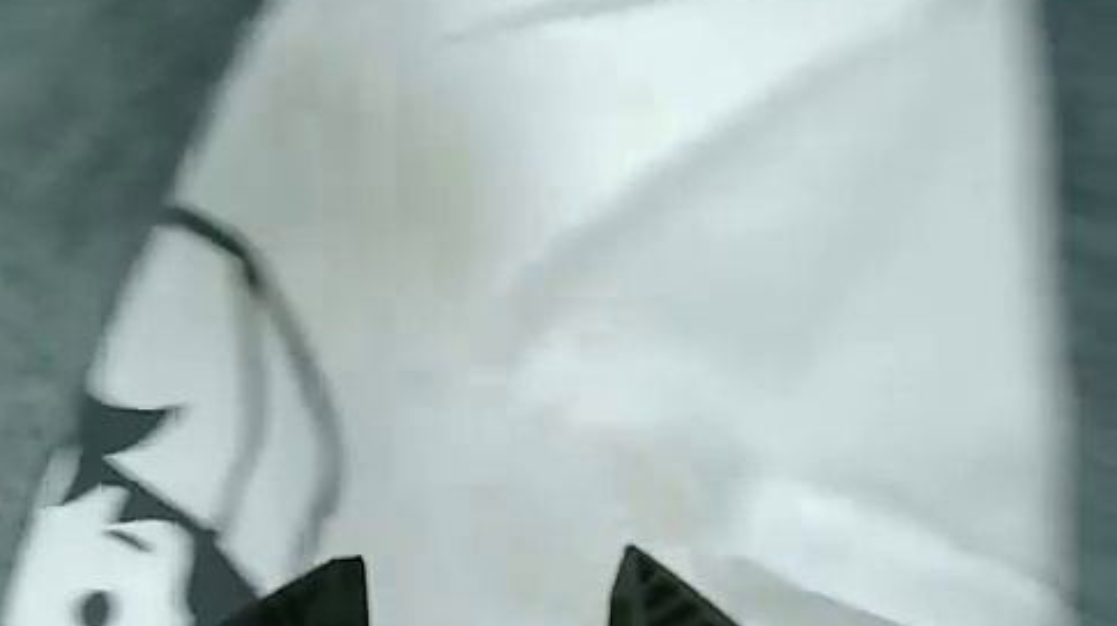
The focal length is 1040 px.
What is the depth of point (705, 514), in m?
0.21
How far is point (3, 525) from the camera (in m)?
0.23
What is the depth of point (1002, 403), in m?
0.20
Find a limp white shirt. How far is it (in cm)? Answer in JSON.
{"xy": [666, 272], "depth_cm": 20.5}
